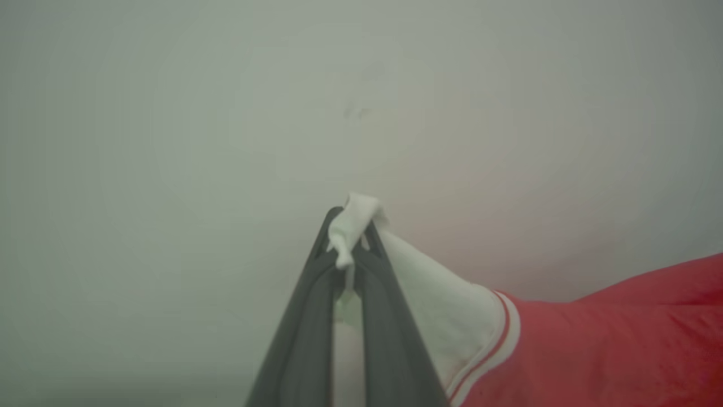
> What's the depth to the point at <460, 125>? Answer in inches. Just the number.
9.0
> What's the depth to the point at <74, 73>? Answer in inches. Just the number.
7.8
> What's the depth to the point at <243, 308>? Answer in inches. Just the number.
11.6
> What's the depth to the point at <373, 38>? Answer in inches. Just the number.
7.9
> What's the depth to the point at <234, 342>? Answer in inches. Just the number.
12.4
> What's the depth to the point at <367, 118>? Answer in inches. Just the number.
8.8
